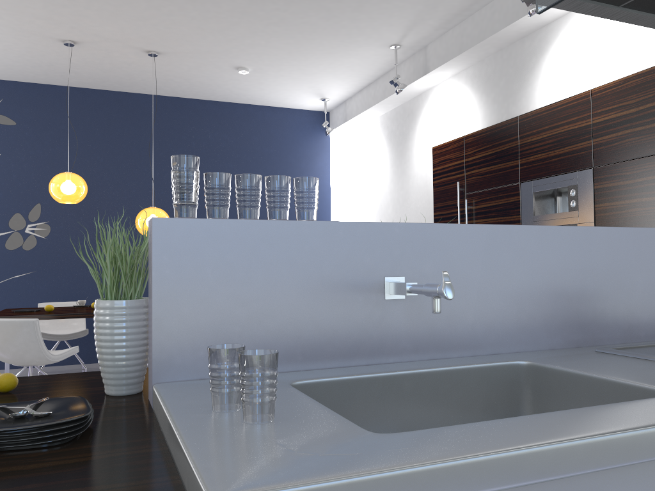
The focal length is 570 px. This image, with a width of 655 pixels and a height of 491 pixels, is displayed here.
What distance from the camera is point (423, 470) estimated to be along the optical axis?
0.76 m

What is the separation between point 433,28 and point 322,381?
4.96 metres

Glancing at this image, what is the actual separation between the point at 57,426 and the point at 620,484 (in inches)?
38.6

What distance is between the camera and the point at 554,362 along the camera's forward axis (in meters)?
1.55

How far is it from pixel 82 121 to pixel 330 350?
22.2ft

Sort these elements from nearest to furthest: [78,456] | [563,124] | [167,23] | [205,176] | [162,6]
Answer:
[78,456]
[205,176]
[563,124]
[162,6]
[167,23]

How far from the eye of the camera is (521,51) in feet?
16.7

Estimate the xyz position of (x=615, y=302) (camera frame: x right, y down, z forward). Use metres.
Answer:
(0.96, 0.19, 1.89)

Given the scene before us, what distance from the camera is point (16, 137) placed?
6.92 metres

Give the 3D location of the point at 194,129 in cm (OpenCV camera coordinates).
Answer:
(-182, -158, 773)

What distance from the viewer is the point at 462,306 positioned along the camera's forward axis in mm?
1664

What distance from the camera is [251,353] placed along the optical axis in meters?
1.03

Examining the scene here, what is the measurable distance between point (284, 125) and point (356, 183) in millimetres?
1346

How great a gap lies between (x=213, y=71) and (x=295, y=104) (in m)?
1.66

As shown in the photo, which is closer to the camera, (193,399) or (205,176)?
(193,399)

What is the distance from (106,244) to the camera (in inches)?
59.1

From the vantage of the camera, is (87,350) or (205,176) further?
(87,350)

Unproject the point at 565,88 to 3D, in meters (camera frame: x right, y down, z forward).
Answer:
(1.93, -1.28, 4.61)

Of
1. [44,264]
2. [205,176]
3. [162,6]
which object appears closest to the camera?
[205,176]

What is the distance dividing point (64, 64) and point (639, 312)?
645cm

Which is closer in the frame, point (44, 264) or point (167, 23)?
point (167, 23)

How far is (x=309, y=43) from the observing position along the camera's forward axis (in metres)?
5.88

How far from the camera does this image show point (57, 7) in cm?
501
